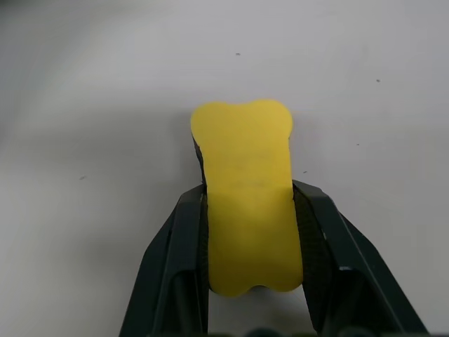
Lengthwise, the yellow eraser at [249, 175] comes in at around 61 millimeters.
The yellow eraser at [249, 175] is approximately 27 millimeters in width.
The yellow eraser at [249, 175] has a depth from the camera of 89 millimeters.
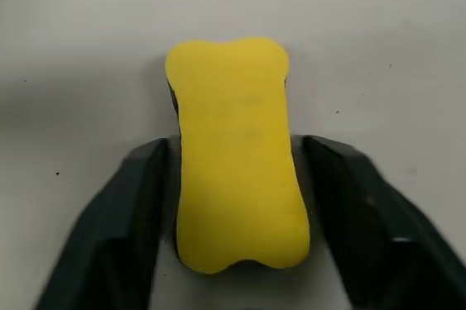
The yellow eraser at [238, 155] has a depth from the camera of 88 millimeters.
